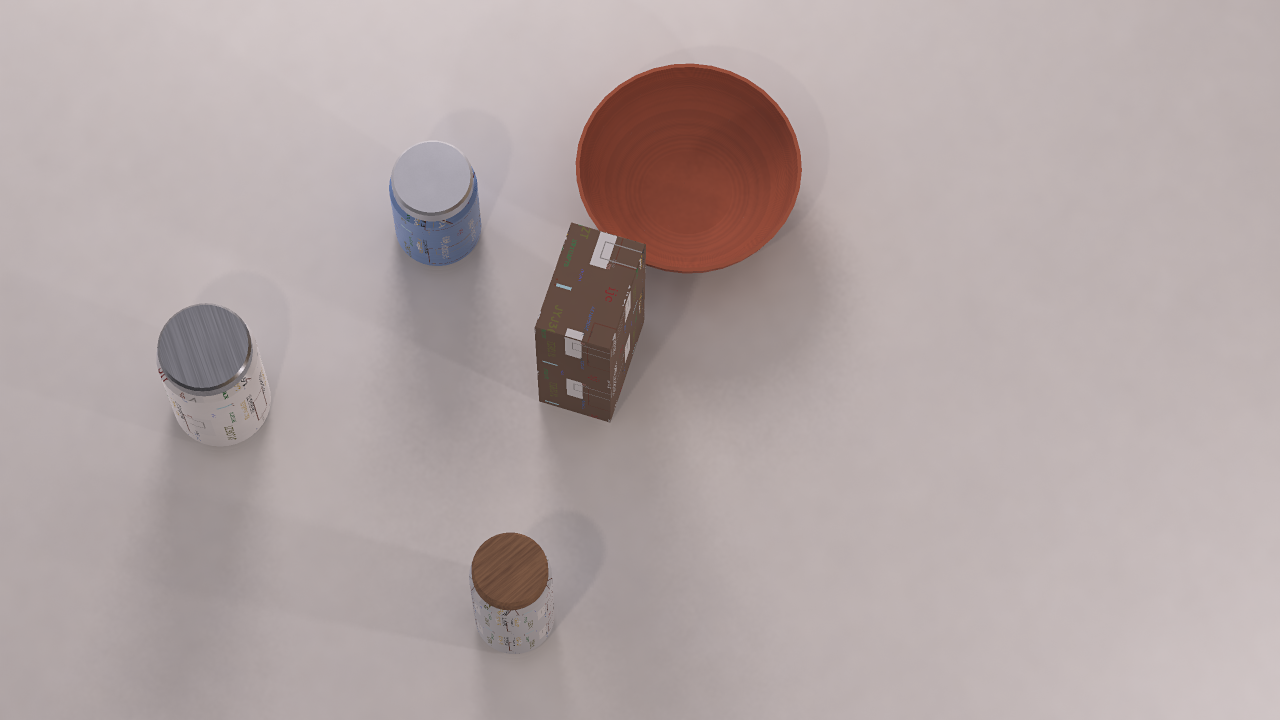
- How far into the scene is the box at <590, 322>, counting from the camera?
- around 2.43 m
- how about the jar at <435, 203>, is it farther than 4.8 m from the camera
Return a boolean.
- false
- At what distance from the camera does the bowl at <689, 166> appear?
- around 2.65 m
